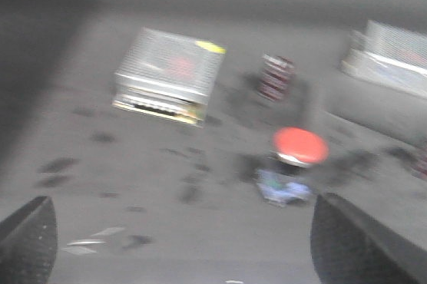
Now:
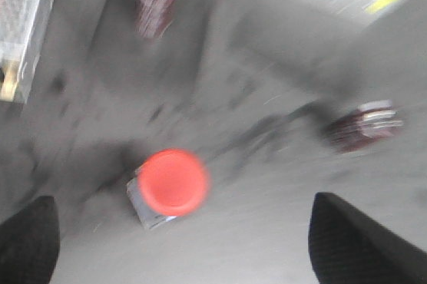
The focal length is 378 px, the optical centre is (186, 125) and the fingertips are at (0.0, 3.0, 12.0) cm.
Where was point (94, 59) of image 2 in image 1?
[236, 112]
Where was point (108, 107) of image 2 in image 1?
[246, 135]
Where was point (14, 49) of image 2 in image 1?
[199, 97]
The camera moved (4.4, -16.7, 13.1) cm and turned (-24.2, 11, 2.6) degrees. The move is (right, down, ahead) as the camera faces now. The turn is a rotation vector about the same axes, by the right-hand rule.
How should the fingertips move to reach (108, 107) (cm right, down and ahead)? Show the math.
Match in image 1: (246, 135)
Lens distortion: small
With the camera's turn undone = (246, 135) rotated by (24.2, -11, -2.6) degrees = (170, -34)
Shift in y = -34 - 107 = -141 px
Pixels from centre = -34 - 125 = -159 px
Depth = (focal length × move down - pixels from centre × move ahead) / shift = (378 × (-16.7) - (-159) × 13.1) / (-141) = (-6312.6 - (-2082.9)) / (-141) = -4229.7 / (-141) = 30.0 cm
Right of the camera = (x - centre x) × depth / focal length = (108 - 186) × 30.0 / 378 = -6.2 cm
Down from the camera = (y - centre y) × depth / focal length = (107 - 125) × 30.0 / 378 = -1.4 cm
Offset = (right, down, depth) - fingertips = (-6.2, -1.4, 30.0) - (0.0, 3.0, 12.0) = (-6.2, -4.4, 18.0) cm
If I closed now, would that point be between the fingertips? no
